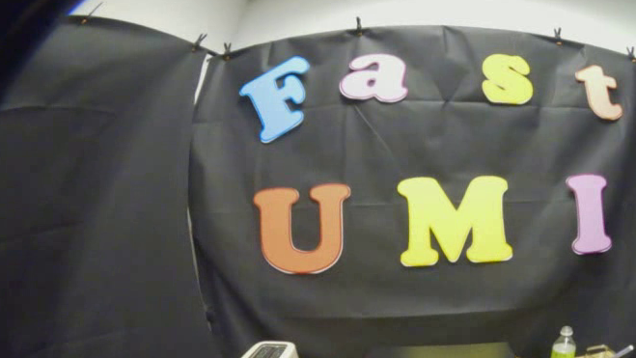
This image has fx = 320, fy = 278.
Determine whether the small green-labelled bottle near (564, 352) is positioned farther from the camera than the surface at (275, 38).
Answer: no
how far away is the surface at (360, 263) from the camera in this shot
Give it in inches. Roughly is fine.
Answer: 36 in from the camera.
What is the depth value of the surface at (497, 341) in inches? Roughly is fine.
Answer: Estimated at 28 in.
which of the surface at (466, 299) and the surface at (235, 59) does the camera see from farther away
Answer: The surface at (235, 59) is further away.
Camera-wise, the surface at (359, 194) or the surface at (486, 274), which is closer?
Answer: The surface at (486, 274) is in front.
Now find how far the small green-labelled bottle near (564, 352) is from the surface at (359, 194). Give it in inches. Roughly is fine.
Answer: approx 31 in
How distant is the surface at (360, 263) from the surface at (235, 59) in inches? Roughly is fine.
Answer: Around 44 in.
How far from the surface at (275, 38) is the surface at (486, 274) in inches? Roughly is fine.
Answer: Roughly 53 in in a straight line.
